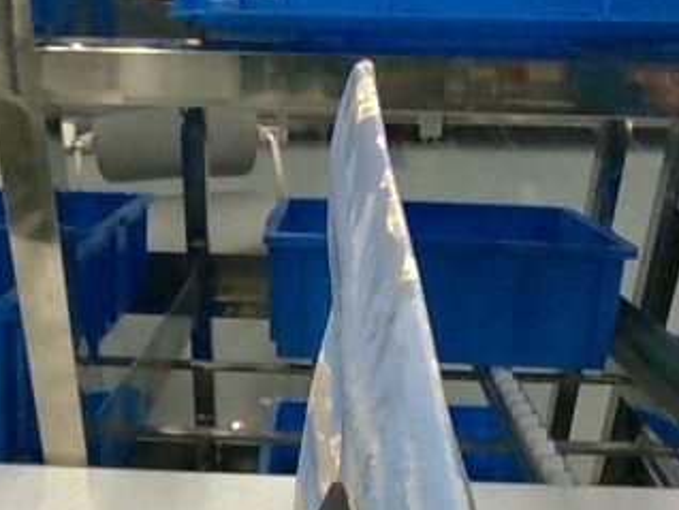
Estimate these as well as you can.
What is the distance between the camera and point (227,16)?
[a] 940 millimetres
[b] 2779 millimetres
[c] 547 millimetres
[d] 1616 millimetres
c
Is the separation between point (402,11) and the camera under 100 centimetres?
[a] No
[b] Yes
b
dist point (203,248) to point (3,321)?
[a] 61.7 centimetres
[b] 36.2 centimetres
a
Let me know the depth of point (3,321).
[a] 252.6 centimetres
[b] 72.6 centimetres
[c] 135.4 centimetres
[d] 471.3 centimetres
b
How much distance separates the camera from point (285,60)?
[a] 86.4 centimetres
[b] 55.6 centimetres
b
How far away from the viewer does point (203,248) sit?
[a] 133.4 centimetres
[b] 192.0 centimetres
a
